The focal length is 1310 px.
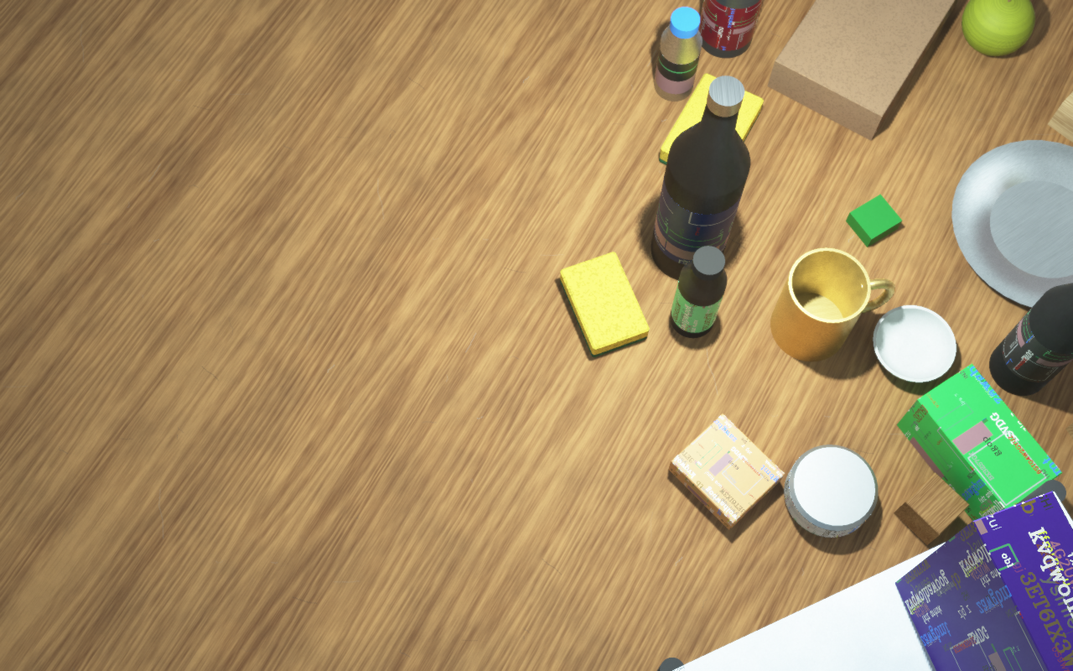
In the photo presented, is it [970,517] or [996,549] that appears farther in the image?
[970,517]

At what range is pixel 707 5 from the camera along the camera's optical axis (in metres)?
1.410

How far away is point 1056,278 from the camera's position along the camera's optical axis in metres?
1.360

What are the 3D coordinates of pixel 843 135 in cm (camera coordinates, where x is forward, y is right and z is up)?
(142.9, 33.6, 21.9)

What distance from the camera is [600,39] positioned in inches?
58.05

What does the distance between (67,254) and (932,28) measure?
958 mm

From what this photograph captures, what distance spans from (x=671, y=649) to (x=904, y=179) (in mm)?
568

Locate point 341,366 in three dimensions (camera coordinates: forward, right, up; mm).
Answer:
(1323, -197, -32)

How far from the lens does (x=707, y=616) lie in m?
1.229

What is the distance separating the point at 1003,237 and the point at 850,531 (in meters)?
0.373

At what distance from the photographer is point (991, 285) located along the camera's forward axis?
52.91 inches

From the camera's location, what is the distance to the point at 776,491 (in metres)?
1.276

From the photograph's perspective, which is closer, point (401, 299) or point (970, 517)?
point (970, 517)

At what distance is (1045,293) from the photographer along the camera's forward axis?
1203mm

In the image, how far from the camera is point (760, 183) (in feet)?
4.612

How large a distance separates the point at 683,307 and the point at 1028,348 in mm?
327

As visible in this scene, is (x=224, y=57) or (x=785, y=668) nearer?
(x=785, y=668)
